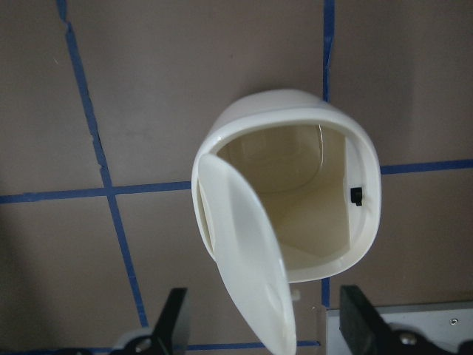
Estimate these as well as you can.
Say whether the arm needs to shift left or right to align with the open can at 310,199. Right.
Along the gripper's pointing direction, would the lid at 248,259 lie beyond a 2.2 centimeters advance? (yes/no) Yes.
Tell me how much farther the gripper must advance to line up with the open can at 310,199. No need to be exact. 19 centimeters.
